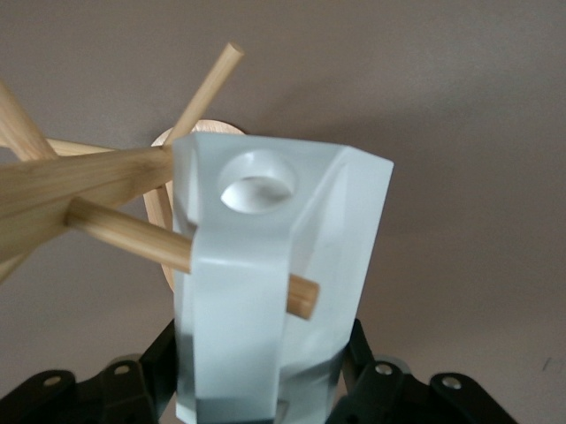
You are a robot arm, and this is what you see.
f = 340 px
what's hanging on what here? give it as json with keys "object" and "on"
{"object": "white cup", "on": "wooden peg"}
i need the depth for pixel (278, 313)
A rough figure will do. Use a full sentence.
Measured from the camera, pixel (278, 313) is 9 centimetres away.
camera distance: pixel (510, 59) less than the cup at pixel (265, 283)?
no
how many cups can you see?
just one
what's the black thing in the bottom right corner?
a gripper finger
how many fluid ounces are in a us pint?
16 fluid ounces
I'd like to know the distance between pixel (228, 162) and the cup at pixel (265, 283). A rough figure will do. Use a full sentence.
The actual distance between pixel (228, 162) and the cup at pixel (265, 283) is close to 4 centimetres.
